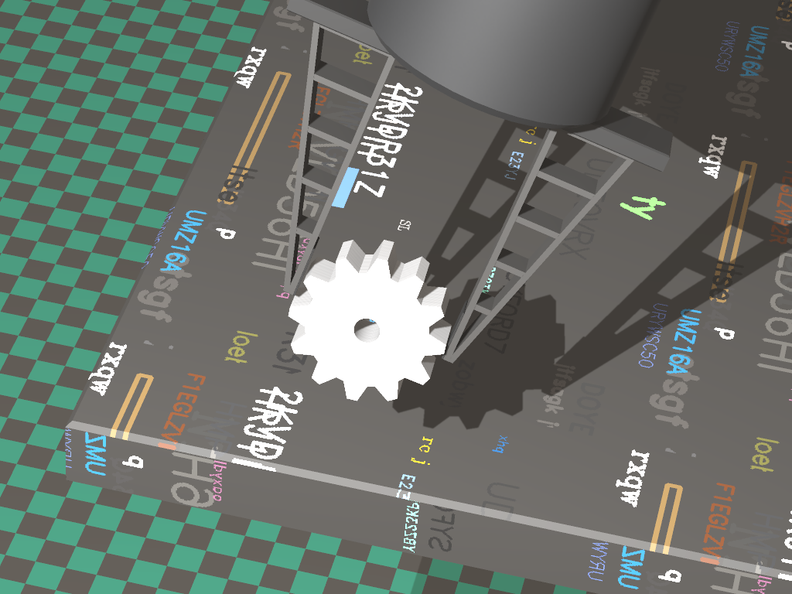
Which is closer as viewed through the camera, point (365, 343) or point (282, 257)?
point (365, 343)

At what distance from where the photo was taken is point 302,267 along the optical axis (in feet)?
3.005

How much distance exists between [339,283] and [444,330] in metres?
0.038

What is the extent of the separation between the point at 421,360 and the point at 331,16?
0.119m

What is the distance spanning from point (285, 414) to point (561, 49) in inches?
9.34

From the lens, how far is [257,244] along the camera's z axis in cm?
109.9

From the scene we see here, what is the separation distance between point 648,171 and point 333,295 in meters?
0.267

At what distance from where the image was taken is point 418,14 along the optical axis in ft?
2.777

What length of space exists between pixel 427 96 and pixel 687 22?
0.129m

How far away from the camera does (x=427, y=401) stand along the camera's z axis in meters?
1.038

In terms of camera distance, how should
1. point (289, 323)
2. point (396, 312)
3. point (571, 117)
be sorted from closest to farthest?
1. point (571, 117)
2. point (396, 312)
3. point (289, 323)

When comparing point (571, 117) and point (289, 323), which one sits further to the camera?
point (289, 323)

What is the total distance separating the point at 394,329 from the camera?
918 mm

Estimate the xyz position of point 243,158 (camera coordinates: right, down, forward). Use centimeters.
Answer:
(-6.0, -5.5, 113.9)

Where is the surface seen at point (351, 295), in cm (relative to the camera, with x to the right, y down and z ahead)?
(-1.4, 0.0, 91.5)

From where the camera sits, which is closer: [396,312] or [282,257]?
[396,312]

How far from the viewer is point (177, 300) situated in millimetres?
1071

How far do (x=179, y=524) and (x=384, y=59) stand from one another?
1.166m

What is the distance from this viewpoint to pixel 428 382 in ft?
3.431

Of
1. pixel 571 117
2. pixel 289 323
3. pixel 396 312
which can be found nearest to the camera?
pixel 571 117

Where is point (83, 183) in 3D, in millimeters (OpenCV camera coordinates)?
(-286, -104, 2639)

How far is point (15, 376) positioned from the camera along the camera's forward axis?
2.435 metres

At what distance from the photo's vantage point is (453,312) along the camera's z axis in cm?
107.6
